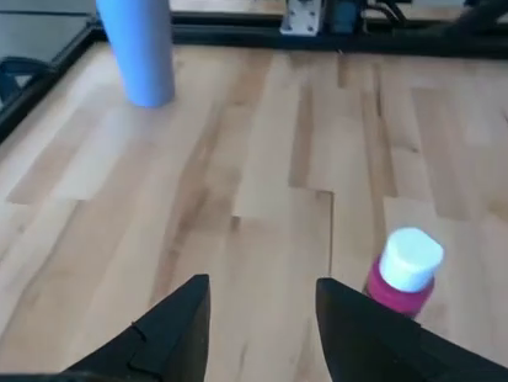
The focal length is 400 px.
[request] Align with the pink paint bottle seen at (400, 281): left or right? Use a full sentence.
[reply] In this image, the pink paint bottle seen at (400, 281) sits on the gripper's right.
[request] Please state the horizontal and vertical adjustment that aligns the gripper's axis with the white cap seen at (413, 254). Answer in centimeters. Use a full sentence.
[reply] The alignment correction needed for the white cap seen at (413, 254) in the gripper's own frame is 8.2 centimeters to the right and 2.6 centimeters down.
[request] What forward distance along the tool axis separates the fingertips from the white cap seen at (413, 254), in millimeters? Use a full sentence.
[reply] Only counting the approach direction, the white cap seen at (413, 254) is forward of the fingertip plane by 83 millimeters.
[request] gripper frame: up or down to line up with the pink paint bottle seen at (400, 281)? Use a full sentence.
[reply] To aim directly at the pink paint bottle seen at (400, 281), the end effector must shift, in its own frame, down.
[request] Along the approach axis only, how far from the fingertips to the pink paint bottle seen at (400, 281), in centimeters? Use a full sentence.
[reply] Along where the gripper points, the separation between its tips and the pink paint bottle seen at (400, 281) is 8.4 centimeters.
